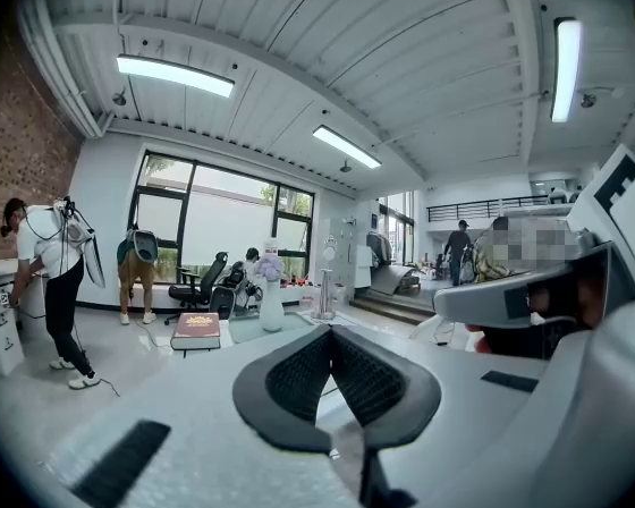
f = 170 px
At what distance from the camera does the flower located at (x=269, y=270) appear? 0.64 m.
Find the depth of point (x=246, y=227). 3.13 m.
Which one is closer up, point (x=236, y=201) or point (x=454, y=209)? Point (x=236, y=201).
